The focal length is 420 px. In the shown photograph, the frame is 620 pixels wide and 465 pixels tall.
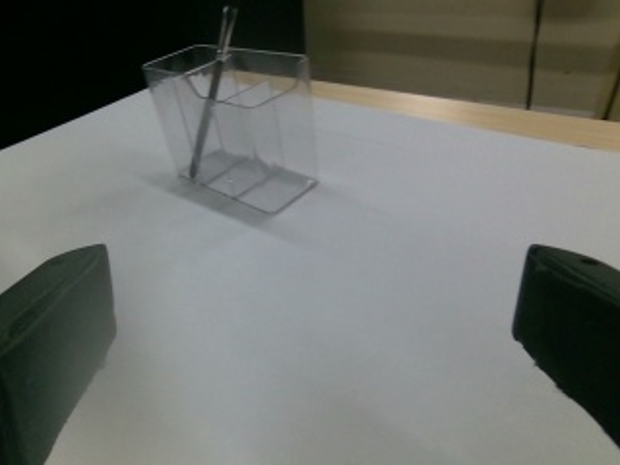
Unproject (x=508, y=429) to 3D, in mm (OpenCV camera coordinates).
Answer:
(81, 80, 178)

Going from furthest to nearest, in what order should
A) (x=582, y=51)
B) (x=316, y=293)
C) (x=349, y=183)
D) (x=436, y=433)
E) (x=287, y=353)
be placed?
(x=582, y=51) > (x=349, y=183) > (x=316, y=293) > (x=287, y=353) > (x=436, y=433)

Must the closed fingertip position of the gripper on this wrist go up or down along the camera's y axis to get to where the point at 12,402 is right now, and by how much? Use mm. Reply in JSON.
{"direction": "down", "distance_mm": 17}

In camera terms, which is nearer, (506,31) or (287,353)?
(287,353)

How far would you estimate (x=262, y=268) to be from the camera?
27.1cm

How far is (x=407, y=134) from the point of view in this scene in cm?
39.4

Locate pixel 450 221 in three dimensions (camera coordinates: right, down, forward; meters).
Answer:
(0.093, -0.007, 0.289)

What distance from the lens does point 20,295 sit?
6.4 centimetres

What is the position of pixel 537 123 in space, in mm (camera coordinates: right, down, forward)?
(223, -108, 432)

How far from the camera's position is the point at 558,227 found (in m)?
0.274

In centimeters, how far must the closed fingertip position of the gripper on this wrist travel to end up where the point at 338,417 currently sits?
10.7

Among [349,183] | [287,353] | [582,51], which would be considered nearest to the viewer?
[287,353]

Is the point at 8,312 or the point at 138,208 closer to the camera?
the point at 8,312

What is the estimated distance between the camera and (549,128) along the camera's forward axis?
41.9 cm

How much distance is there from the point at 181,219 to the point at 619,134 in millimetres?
390

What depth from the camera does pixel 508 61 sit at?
1333 millimetres

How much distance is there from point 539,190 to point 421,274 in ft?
0.395

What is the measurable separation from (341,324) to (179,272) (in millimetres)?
116

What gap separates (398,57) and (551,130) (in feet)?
4.030

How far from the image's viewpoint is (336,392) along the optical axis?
19.8 cm

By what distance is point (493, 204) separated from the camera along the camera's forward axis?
0.984 ft

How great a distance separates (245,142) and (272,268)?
0.088 m

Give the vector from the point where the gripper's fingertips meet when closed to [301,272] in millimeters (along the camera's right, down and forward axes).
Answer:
(-5, 18, 152)

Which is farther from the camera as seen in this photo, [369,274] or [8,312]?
[369,274]

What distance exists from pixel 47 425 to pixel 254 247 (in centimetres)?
22.7

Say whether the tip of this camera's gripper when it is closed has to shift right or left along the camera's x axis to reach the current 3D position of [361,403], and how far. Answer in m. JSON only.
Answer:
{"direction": "right", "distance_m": 0.024}

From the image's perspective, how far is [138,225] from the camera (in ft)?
1.056
